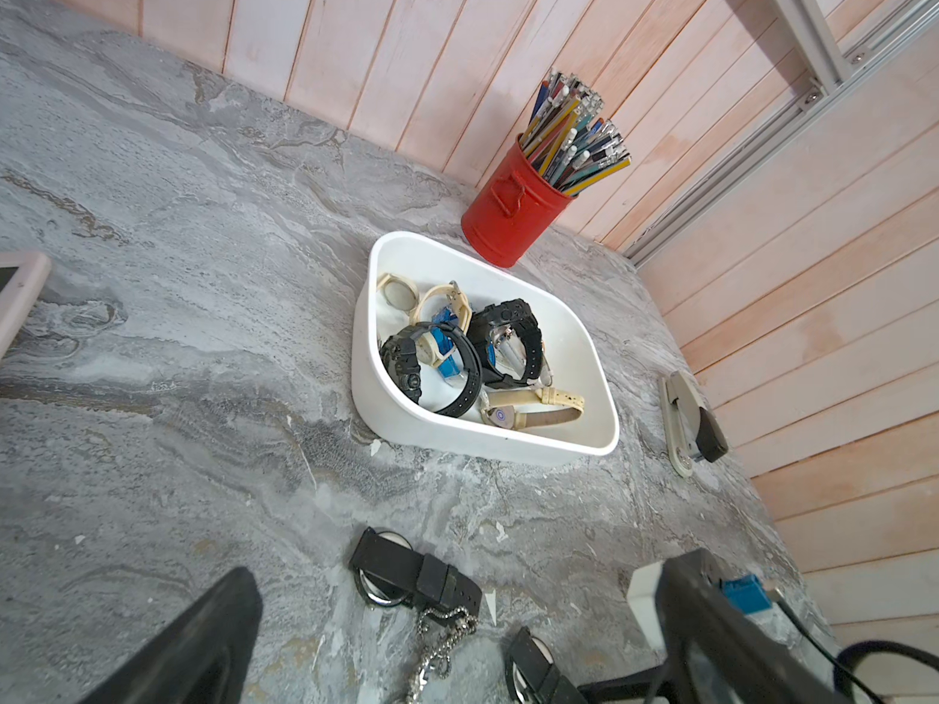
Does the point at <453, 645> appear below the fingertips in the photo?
Yes.
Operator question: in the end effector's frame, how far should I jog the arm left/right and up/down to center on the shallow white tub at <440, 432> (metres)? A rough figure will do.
Left: 0.01 metres, down: 0.08 metres.
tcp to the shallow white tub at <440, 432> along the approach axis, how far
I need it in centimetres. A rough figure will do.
Approx. 16 centimetres.
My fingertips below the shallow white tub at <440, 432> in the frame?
Yes.
